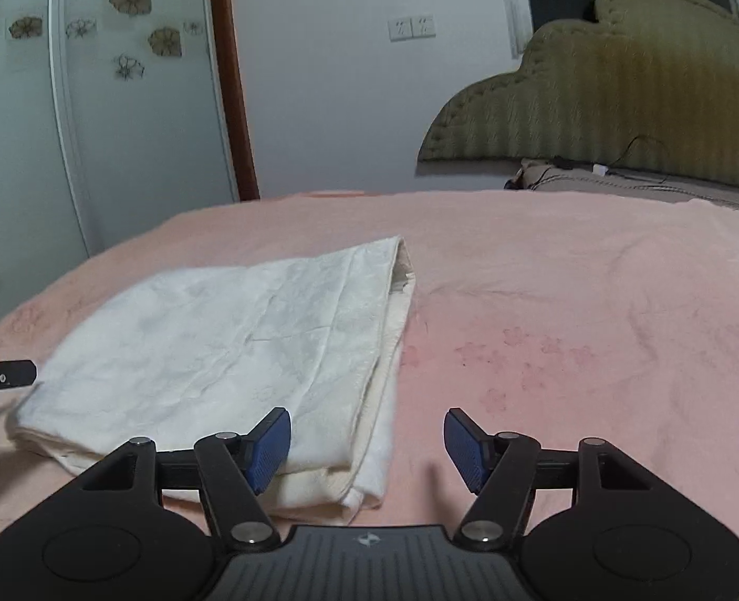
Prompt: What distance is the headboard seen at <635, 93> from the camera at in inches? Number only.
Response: 40.6

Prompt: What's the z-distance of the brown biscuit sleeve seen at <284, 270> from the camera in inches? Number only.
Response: Can't see any brown biscuit sleeve

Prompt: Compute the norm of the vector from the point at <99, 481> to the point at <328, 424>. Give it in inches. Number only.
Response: 3.7

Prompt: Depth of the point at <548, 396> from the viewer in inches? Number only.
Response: 8.0

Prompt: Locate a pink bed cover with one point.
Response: <582, 298>

